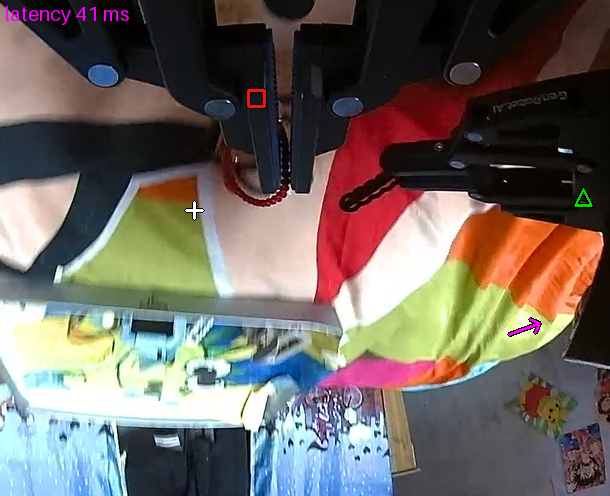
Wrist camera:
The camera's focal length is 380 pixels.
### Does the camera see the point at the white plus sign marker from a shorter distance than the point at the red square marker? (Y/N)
N.

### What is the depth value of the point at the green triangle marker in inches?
5.8

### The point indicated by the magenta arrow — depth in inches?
23.8

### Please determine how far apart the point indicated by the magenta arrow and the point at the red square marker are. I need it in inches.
28.2

